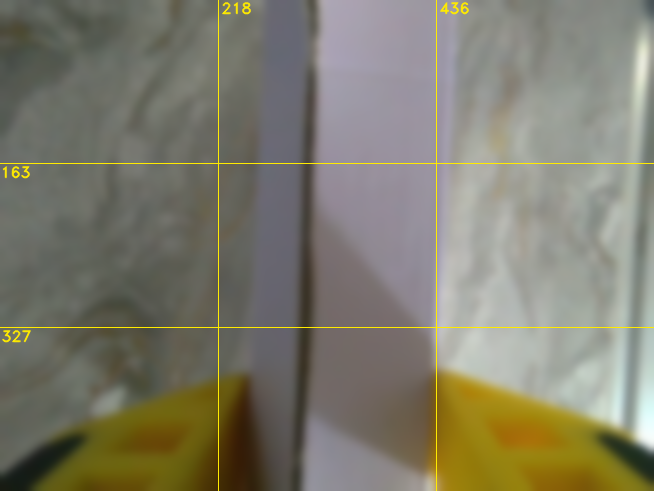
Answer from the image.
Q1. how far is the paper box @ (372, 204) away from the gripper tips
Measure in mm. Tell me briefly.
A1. About 46 millimeters from the paper box @ (372, 204).

